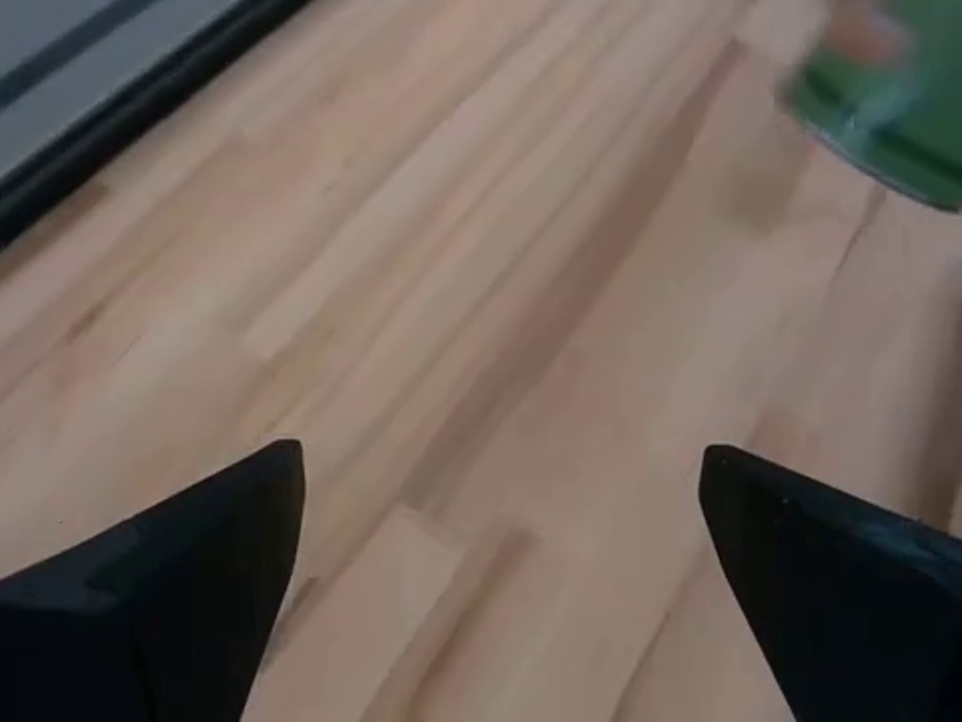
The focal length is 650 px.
remaining stroke from the fingertips to the green can seen at (936,81) = 4 inches
lateral correction for the green can seen at (936,81) = right
the green can seen at (936,81) vert. offset from the gripper axis, wrist cam = 3 inches up
